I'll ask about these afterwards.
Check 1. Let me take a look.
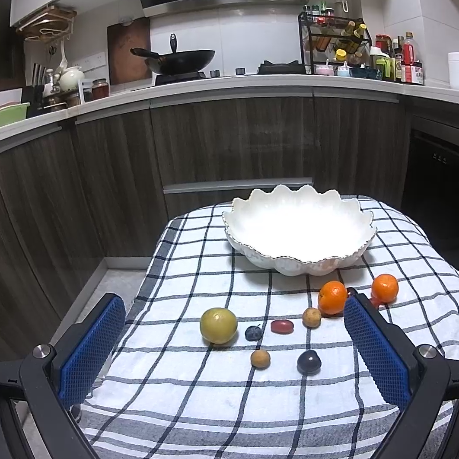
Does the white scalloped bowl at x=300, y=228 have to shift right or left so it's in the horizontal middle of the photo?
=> left
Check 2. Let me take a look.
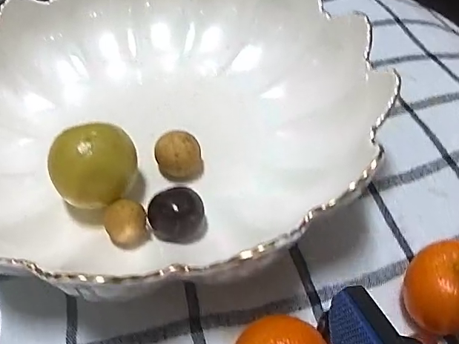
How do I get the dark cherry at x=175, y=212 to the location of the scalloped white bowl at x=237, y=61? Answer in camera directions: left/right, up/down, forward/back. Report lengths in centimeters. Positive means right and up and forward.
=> [4.8, 9.8, 10.4]
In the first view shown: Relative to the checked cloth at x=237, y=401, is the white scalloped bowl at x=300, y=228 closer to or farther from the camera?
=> farther
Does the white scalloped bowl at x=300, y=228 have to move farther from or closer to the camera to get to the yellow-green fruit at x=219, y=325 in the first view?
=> closer
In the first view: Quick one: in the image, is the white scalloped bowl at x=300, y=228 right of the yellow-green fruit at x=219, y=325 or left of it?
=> right
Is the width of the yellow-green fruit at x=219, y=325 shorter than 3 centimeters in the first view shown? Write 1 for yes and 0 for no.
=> 0
